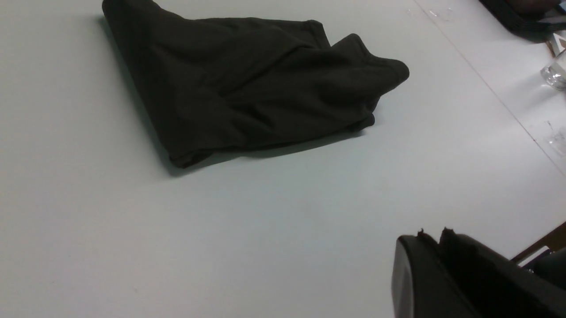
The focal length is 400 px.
Could you estimate how far pixel (437, 101) is from the camera (cm)?
Around 70.0 centimeters.
Guess how far pixel (176, 272) is from the lens. (Unit: cm)
Around 36.6 centimeters.
In three-dimensional space, how far apart are pixel (345, 204) and pixel (127, 238) (cm)?
Around 24.9 centimeters.
How much further away from here is pixel (509, 138) than pixel (345, 204) (cm)?
Around 23.4 centimeters.
the camera and pixel (110, 108) less than 28 centimeters apart?
No.
depth from camera for pixel (286, 81)
(Unit: cm)
Around 53.5 centimeters.
Distance of pixel (127, 238) from the lens (cm)?
Around 36.6 centimeters.
